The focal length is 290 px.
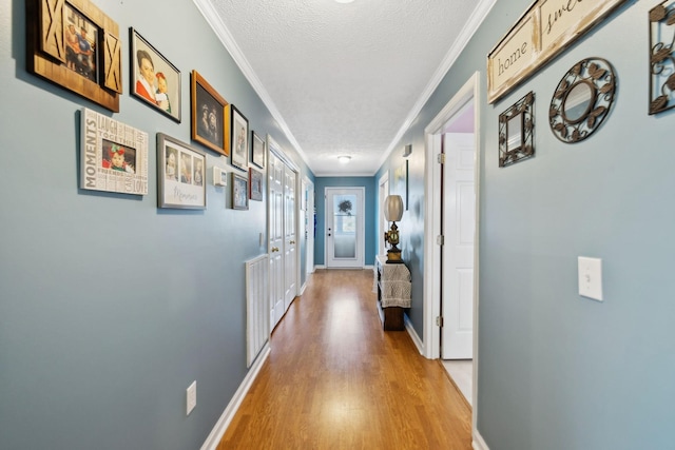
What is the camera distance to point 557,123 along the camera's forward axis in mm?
983

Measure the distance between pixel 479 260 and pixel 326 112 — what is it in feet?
7.13

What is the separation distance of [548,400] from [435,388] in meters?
1.26

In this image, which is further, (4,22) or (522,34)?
(522,34)

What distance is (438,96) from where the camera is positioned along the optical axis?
2.26m

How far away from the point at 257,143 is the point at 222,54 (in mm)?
733

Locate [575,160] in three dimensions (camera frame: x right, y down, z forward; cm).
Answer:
(75, -20, 91)

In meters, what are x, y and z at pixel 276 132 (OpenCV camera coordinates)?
(-0.65, -1.00, 3.11)

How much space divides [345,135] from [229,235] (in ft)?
8.26

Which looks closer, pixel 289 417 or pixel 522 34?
pixel 522 34

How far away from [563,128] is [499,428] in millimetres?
1343

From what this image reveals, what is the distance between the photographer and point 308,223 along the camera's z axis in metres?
6.57

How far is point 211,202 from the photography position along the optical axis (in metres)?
1.57

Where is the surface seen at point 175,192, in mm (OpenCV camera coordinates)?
(-673, -136, 1200)

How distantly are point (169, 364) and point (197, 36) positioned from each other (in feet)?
5.06

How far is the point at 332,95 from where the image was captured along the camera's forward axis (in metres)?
2.60

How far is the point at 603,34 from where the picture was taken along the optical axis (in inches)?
31.8

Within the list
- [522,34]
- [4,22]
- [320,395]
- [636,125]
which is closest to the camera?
[4,22]

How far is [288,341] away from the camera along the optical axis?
2945 mm

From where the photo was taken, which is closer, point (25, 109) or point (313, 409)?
point (25, 109)

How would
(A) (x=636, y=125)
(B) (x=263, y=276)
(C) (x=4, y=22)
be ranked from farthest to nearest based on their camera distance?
(B) (x=263, y=276) → (A) (x=636, y=125) → (C) (x=4, y=22)

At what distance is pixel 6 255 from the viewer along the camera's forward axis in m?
0.61

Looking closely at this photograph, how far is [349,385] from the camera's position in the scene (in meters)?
2.18
